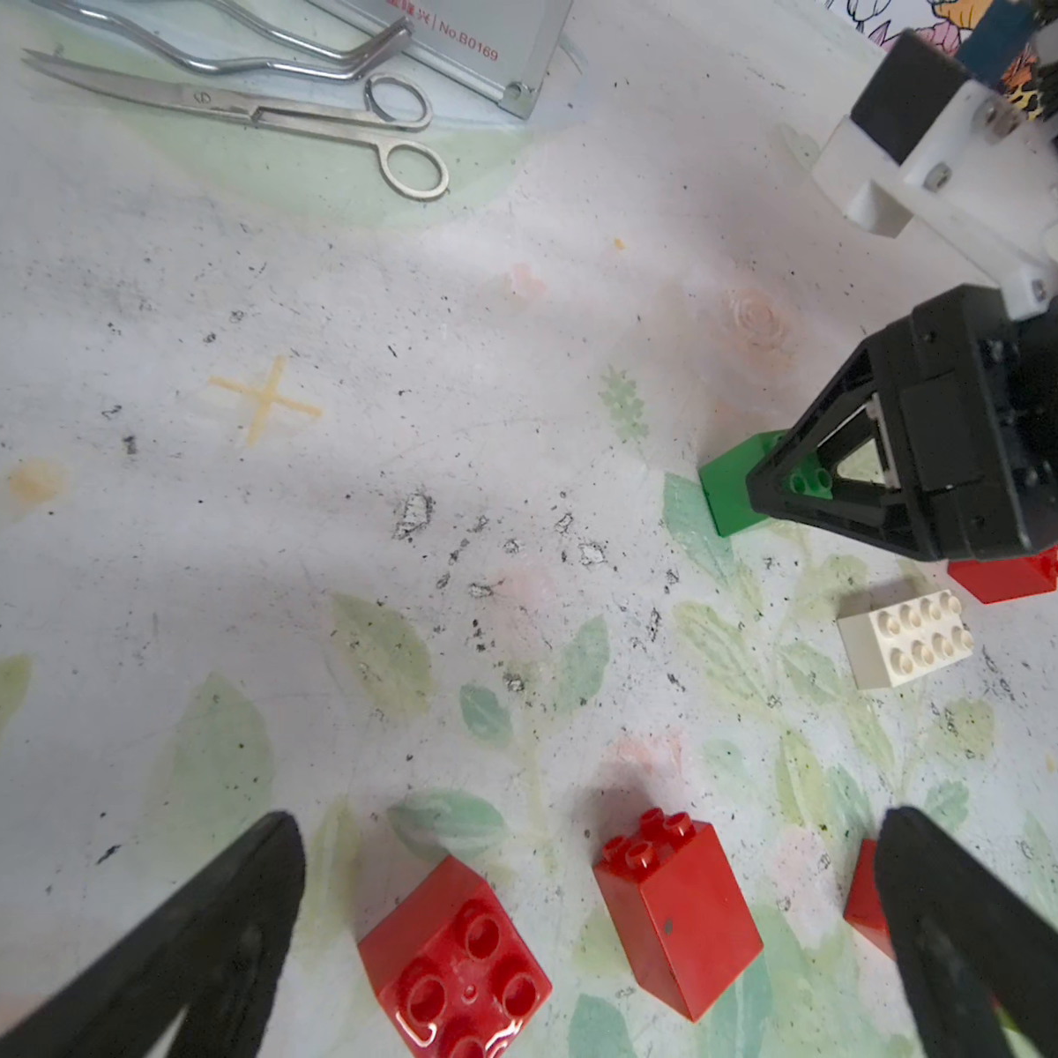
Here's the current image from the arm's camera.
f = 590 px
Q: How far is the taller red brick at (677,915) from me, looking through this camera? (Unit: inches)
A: It's roughly 7.0 inches from the lens.
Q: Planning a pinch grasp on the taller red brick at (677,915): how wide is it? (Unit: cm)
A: Best guess: 4.2 centimetres.
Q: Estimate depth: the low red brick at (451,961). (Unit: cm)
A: It's about 14.4 centimetres away.
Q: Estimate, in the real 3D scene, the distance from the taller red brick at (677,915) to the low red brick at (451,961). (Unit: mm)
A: I get 69 millimetres.
